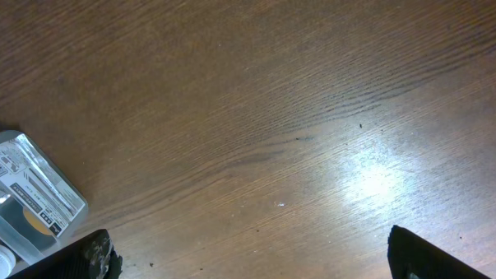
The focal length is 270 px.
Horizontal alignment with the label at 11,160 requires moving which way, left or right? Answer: Left
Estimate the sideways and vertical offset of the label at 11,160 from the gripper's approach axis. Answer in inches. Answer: Left 7.8 in and down 1.3 in
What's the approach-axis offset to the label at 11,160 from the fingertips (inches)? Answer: 5.1 in
